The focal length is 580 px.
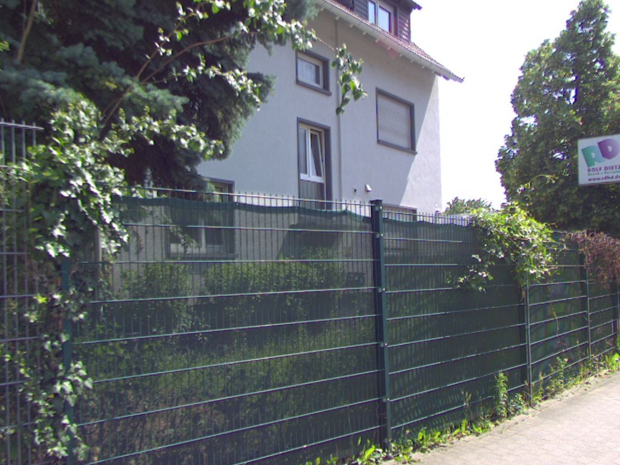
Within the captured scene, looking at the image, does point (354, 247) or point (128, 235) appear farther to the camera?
point (354, 247)

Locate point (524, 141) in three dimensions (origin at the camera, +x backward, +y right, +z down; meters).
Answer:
(-24.43, 8.49, -3.47)

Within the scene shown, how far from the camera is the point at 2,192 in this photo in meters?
2.67

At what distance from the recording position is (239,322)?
3.56 meters

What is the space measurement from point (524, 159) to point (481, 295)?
20039 mm

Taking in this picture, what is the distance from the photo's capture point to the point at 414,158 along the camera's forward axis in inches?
692

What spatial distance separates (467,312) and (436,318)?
1.68 feet

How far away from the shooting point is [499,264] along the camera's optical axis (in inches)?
235

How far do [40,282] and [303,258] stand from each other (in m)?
1.74

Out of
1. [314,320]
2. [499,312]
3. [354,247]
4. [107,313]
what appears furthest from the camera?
[499,312]

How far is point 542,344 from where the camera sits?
6.67m

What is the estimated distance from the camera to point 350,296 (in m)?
4.27

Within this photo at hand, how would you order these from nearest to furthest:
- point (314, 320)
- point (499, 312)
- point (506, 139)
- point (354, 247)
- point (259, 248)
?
point (259, 248)
point (314, 320)
point (354, 247)
point (499, 312)
point (506, 139)

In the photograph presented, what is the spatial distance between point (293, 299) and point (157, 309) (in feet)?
3.31

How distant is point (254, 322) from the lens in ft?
12.0

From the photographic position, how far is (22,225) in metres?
2.82

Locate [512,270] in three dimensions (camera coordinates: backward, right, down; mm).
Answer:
(-6123, 2034, 383)

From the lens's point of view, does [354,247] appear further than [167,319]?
Yes

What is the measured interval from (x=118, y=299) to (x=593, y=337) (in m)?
7.19

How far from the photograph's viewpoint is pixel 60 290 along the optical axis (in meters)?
2.81

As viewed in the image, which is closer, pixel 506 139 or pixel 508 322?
pixel 508 322

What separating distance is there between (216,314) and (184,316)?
0.23m

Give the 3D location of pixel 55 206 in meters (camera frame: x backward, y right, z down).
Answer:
(-2.85, -1.28, -0.13)
